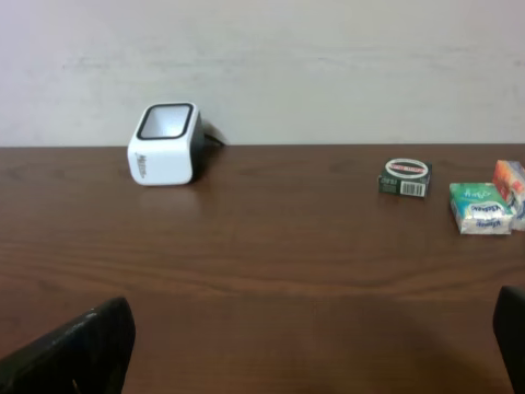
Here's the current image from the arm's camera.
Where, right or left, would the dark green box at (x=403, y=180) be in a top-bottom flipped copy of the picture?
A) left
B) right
B
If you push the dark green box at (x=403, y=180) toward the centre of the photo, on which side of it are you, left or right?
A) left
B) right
B
